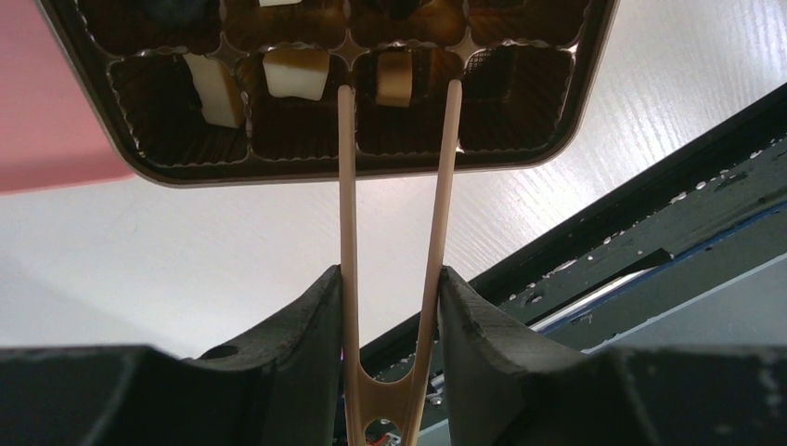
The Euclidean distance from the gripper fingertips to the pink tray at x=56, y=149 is 0.19 m.
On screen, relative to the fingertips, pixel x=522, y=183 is higher.
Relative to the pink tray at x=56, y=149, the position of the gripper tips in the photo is lower.
